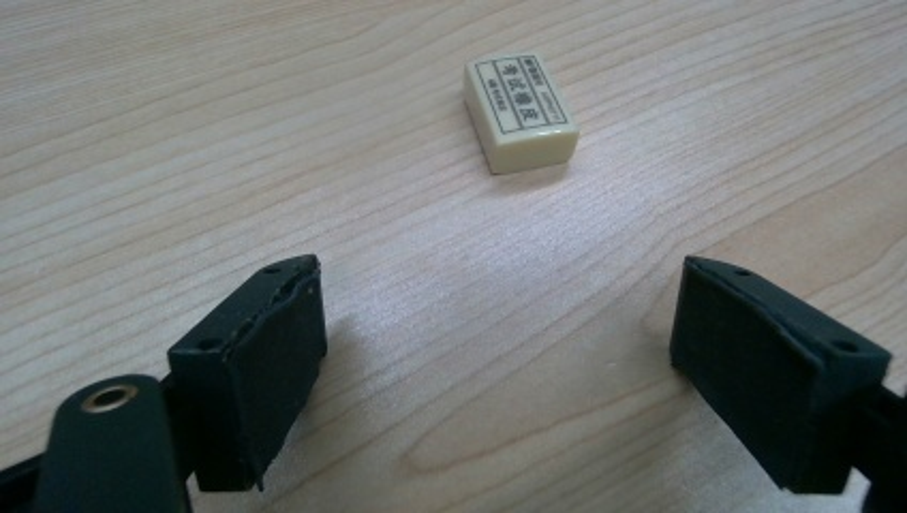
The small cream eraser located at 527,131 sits 11.8 centimetres from the camera.
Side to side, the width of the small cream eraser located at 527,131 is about 2.4 centimetres.
